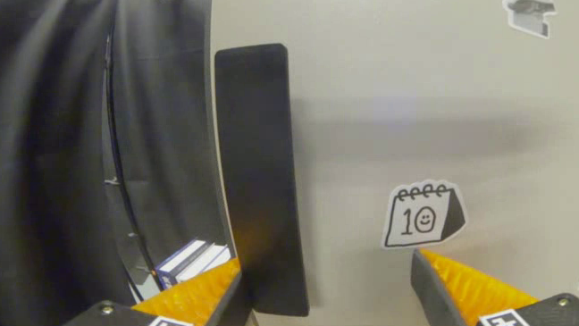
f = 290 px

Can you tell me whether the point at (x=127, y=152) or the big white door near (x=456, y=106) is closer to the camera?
The nearer one is the big white door near (x=456, y=106).
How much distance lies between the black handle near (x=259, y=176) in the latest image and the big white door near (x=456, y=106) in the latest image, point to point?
Roughly 3.7 in in a straight line.
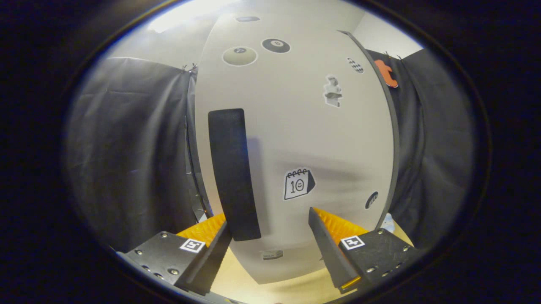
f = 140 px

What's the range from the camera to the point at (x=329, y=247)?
Close to 3.0 in.
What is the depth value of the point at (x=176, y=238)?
Roughly 2.6 in from the viewpoint.
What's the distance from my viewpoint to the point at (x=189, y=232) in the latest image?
It's about 3.3 in away.
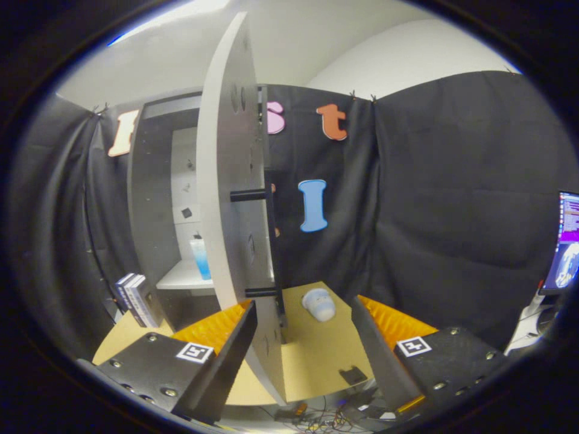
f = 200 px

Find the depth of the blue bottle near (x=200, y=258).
Around 20.3 in.
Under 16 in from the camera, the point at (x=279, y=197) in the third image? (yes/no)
no
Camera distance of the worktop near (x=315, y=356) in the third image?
The worktop near (x=315, y=356) in the third image sits about 19.6 in away.
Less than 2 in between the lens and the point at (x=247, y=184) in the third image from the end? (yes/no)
no
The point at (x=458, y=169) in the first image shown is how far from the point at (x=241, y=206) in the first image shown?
Somewhere around 4.0 in.
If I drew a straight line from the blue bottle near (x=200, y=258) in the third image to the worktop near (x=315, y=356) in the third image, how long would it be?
roughly 20.6 in
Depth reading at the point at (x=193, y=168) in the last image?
About 27.1 in from the camera.
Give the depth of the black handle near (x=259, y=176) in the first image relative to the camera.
About 4.6 in.
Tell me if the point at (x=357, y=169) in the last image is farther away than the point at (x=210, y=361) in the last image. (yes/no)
yes
